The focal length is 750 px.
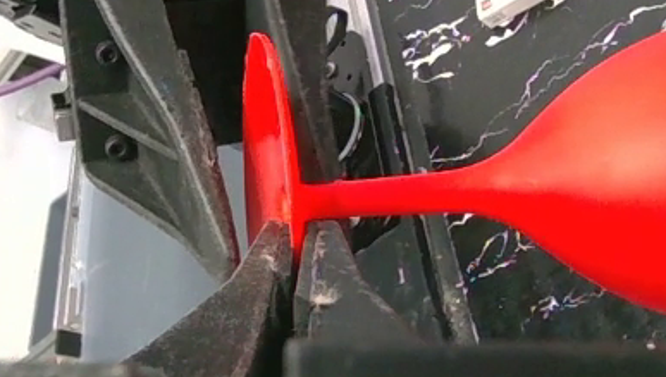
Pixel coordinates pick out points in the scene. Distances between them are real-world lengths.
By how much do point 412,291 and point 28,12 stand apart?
0.962ft

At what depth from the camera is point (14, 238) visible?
245.5cm

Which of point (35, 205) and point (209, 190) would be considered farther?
point (35, 205)

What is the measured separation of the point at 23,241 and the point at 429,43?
2.22 metres

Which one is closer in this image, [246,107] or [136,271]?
[246,107]

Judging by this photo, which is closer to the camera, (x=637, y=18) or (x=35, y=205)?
(x=637, y=18)

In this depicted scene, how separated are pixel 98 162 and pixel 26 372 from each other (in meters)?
0.20

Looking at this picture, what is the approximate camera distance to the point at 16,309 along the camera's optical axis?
7.733ft

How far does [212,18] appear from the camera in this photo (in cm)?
22.3

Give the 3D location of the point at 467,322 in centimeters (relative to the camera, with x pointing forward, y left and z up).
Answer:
(45.5, -8.1, -8.1)

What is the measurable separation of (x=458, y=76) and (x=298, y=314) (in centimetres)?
45.0

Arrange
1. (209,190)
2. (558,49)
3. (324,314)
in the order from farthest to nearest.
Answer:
(558,49), (209,190), (324,314)

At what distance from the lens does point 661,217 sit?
0.462 feet

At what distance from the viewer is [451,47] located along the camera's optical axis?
1.773 ft

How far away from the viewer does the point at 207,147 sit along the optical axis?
18.1 cm

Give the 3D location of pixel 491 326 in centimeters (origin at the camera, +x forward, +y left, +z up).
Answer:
(43.9, -9.2, -8.0)

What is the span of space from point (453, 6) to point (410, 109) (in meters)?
0.09

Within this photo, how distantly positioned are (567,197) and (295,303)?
70 mm

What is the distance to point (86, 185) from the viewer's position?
39.85 inches

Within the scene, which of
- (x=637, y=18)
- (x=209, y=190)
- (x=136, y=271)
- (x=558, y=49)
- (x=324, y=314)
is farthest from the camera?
(x=136, y=271)

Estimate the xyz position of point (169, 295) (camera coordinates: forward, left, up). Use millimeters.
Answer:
(743, 161, -104)

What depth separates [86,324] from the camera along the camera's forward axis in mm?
870

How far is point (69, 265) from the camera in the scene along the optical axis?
960 millimetres
